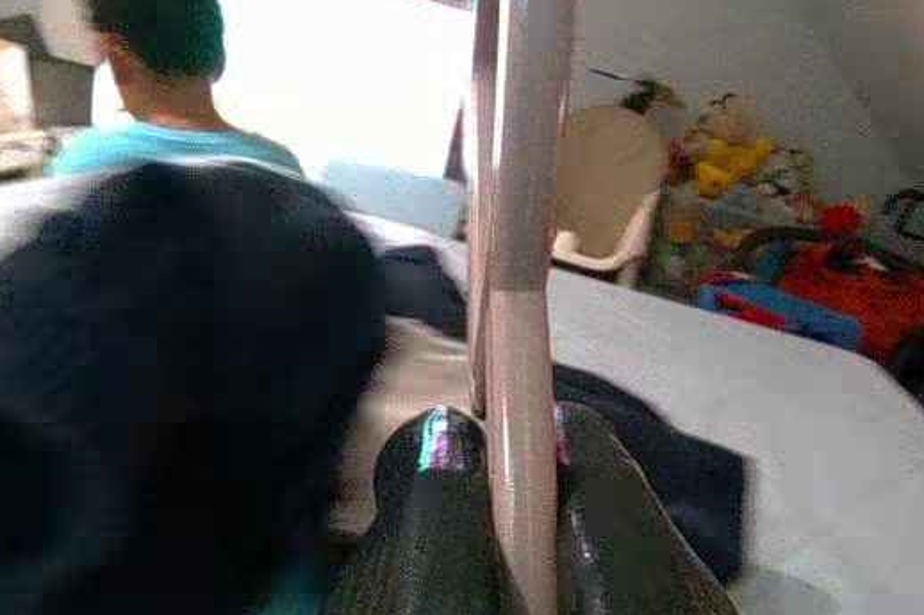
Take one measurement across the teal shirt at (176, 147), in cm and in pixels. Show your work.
Real size ≈ 26.6 cm
Edges: (64, 150), (284, 146)
Size in the image = sqrt((284 - 64)^2 + (150 - 146)^2) = 220 px
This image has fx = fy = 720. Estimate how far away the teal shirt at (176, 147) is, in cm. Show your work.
Distance from the camera = focal length * real size / size in the image = 720 * 26.6 / 220 = 87.1 cm
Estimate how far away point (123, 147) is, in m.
0.886
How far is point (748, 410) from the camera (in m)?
0.478
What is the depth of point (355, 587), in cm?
6.3
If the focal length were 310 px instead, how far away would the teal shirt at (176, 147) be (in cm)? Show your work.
Distance from the camera = focal length * real size / size in the image = 310 * 26.6 / 220 = 37.5 cm
